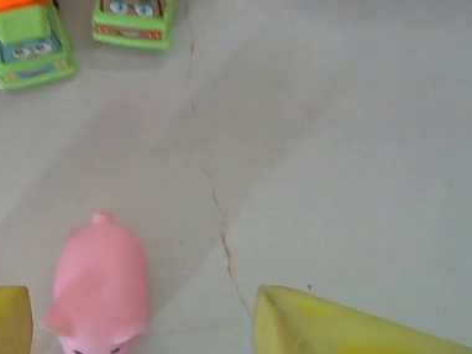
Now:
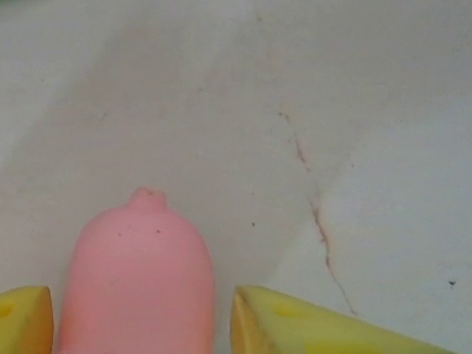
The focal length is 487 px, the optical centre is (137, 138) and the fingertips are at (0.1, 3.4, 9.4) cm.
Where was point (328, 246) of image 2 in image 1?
[230, 259]
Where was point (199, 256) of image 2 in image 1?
[131, 254]
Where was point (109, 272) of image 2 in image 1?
[78, 257]
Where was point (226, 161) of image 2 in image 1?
[166, 199]
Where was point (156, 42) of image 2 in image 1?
[125, 120]
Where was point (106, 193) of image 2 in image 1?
[87, 216]
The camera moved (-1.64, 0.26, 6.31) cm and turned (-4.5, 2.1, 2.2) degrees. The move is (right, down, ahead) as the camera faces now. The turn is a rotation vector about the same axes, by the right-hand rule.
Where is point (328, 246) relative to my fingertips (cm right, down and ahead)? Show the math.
In image 1: (230, 259)
Lens distortion: small
Without the rotation = (230, 259) rotated by (4.5, -2.1, -2.2) degrees = (214, 215)
Disparity in x = 214 − 328 = -114 px
Pixels from centre = 214 − 137 = 77 px
Depth = (focal length × move right − pixels from centre × move ahead) / disparity = (487 × (-1.64) − 77 × 6.31) / (-114) = (-798.68 − 485.87) / (-114) = -1284.55 / (-114) = 11.3 cm
Right of the camera = (x − centre x) × depth / focal length = (328 − 137) × 11.3 / 487 = 4.4 cm
Down from the camera = (y − centre y) × depth / focal length = (246 − 138) × 11.3 / 487 = 2.5 cm
Offset = (right, down, depth) − fingertips = (4.4, 2.5, 11.3) − (0.1, 3.4, 9.4) = (4.3, -0.9, 1.9) cm
Is that point where the fingertips would close? no
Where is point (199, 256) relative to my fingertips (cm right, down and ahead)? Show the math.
In image 1: (131, 254)
Lens distortion: small
Without the rotation = (131, 254) rotated by (4.5, -2.1, -2.2) degrees = (117, 215)
Disparity in x = 117 − 199 = -82 px
Pixels from centre = 117 − 137 = -20 px
Depth = (focal length × move right − pixels from centre × move ahead) / disparity = (487 × (-1.64) − (-20) × 6.31) / (-82) = (-798.68 − (-126.2)) / (-82) = -672.48 / (-82) = 8.2 cm
Right of the camera = (x − centre x) × depth / focal length = (199 − 137) × 8.2 / 487 = 1.0 cm
Down from the camera = (y − centre y) × depth / focal length = (256 − 138) × 8.2 / 487 = 2.0 cm
Offset = (right, down, depth) − fingertips = (1.0, 2.0, 8.2) − (0.1, 3.4, 9.4) = (0.9, -1.4, -1.2) cm
Is that point where the fingertips would close? maybe
